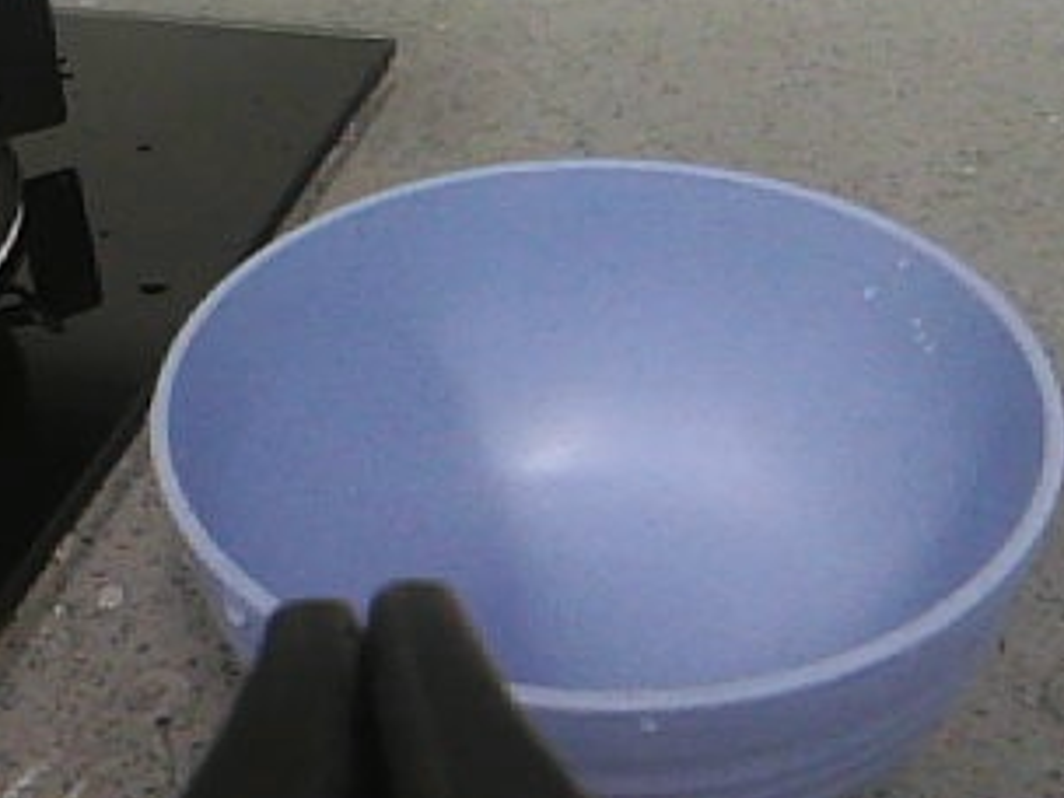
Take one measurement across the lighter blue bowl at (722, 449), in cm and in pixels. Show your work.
True size: about 14.9 cm
Edges: (236, 269), (989, 649)
Apparent size = sqrt((989 - 236)^2 + (649 - 269)^2) = 843 px
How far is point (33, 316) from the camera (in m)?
0.444
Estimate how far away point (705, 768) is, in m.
0.235
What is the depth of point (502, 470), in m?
0.354
